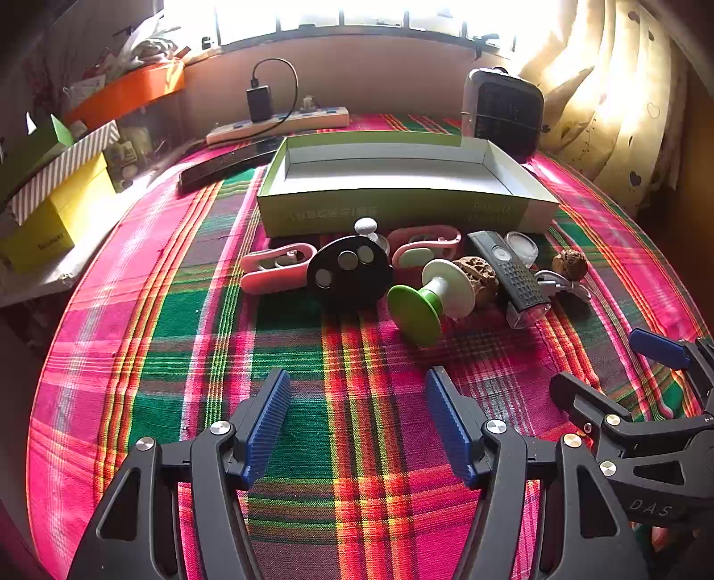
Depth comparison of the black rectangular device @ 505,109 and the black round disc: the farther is the black rectangular device.
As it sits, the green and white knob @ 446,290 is 3.3 cm tall.
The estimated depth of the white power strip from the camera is 38.6 cm.
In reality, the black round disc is 4.5 cm wide.
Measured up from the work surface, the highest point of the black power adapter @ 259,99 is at 9.3 cm.
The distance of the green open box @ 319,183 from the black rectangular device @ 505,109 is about 26.8 cm.
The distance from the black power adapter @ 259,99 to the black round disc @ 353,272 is 42.6 cm.
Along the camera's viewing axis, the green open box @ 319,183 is 24.5 cm out.
